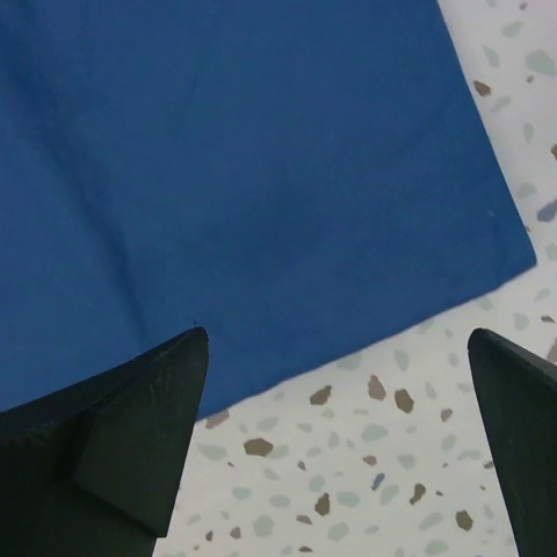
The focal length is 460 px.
left or right from the gripper to the cloth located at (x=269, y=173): left
the cloth camera depth: 28.4 cm
